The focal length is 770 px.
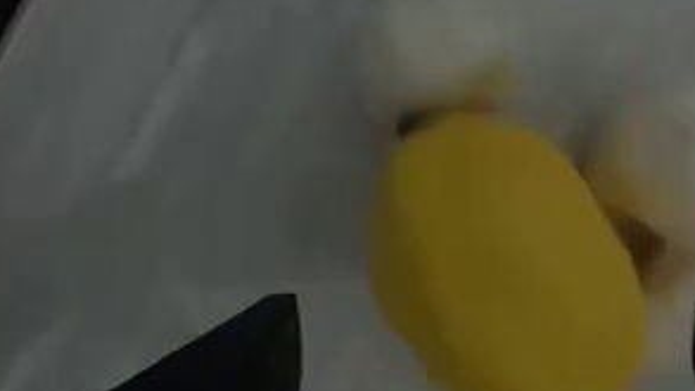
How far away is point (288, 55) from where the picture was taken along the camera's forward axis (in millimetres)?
162

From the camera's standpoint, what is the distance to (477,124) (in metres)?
0.136

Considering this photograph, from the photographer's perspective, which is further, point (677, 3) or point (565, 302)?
point (677, 3)

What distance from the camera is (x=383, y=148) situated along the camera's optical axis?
0.544 feet

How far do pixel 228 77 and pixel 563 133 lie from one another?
7.1 cm

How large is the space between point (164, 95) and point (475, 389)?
0.281ft

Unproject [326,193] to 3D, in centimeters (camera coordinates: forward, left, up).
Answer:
(16.6, 0.4, 0.0)

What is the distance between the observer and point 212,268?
16.7cm

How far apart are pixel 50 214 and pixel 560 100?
0.356 feet

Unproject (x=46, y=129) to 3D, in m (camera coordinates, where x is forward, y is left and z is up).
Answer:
(0.163, 0.060, 0.013)

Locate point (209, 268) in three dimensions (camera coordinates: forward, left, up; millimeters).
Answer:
(167, 28, -15)

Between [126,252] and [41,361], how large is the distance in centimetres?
3.0

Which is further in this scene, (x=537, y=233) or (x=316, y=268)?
(x=316, y=268)

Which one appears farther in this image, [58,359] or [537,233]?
[58,359]

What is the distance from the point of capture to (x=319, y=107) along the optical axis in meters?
0.164

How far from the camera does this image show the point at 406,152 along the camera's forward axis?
138mm

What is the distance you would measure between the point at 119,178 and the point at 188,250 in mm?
20

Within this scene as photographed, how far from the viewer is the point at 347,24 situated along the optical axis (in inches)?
6.33

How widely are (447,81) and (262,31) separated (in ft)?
0.141

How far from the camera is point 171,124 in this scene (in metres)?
0.164

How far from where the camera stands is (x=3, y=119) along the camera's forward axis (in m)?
0.163
